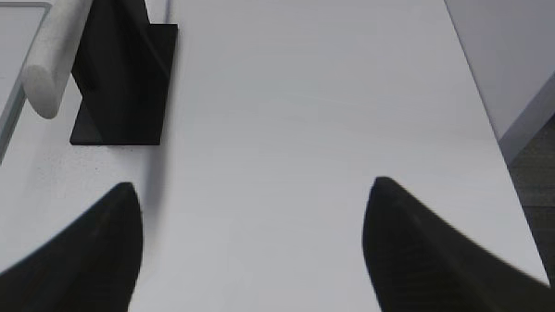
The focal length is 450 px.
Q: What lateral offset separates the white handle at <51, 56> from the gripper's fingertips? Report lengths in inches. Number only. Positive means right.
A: -4
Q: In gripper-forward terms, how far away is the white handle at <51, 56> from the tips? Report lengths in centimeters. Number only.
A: 16
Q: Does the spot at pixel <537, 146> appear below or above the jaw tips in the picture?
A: above
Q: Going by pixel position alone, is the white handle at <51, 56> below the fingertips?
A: no
